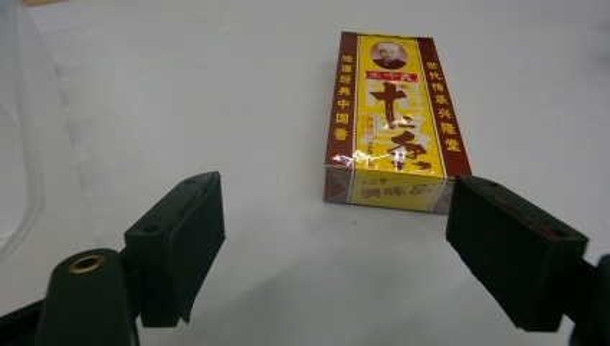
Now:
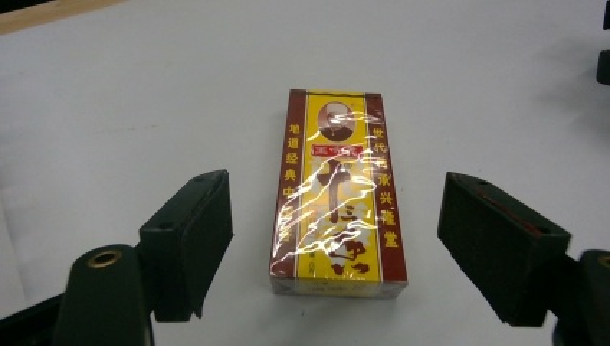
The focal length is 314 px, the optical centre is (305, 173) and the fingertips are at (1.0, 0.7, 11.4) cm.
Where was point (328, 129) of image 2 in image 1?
[381, 60]
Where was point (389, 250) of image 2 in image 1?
[451, 153]
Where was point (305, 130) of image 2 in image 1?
[358, 60]
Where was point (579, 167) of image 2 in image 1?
out of view
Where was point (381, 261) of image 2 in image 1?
[444, 161]
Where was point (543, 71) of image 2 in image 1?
[594, 38]
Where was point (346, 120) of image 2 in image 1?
[398, 54]
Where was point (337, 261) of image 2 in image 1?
[396, 158]
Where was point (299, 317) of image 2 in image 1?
[351, 226]
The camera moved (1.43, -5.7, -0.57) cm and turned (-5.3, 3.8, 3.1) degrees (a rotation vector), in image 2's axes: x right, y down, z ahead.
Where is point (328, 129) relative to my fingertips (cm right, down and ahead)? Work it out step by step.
Same point in image 1: (381, 60)
Lens distortion: small
With the camera's turn undone = (381, 60) rotated by (5.3, -3.8, -3.1) degrees = (355, 24)
Disparity in y = 24 - 129 = -105 px
Pixels from centre = 24 - 173 = -149 px
Depth = (focal length × move down - pixels from centre × move ahead) / disparity = (314 × (-5.7) - (-149) × (-0.57)) / (-105) = (-1789.8 - 84.93) / (-105) = -1874.73 / (-105) = 17.9 cm
Right of the camera = (x - centre x) × depth / focal length = (328 - 305) × 17.9 / 314 = 1.3 cm
Down from the camera = (y - centre y) × depth / focal length = (129 - 173) × 17.9 / 314 = -2.5 cm
From the fingertips = (right, down, depth) - fingertips = (1.3, -2.5, 17.9) - (1.0, 0.7, 11.4) = (0.3, -3.2, 6.5) cm
Between the fingers? no
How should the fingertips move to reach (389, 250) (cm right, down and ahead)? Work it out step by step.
Same point in image 1: (451, 153)
Lens distortion: small
With the camera's turn undone = (451, 153) rotated by (5.3, -3.8, -3.1) degrees = (426, 117)
Disparity in y = 117 - 250 = -133 px
Pixels from centre = 117 - 173 = -56 px
Depth = (focal length × move down - pixels from centre × move ahead) / disparity = (314 × (-5.7) - (-56) × (-0.57)) / (-133) = (-1789.8 - 31.92) / (-133) = -1821.72 / (-133) = 13.7 cm
Right of the camera = (x - centre x) × depth / focal length = (389 - 305) × 13.7 / 314 = 3.7 cm
Down from the camera = (y - centre y) × depth / focal length = (250 - 173) × 13.7 / 314 = 3.4 cm
From the fingertips = (right, down, depth) - fingertips = (3.7, 3.4, 13.7) - (1.0, 0.7, 11.4) = (2.7, 2.7, 2.3) cm
Between the fingers? no
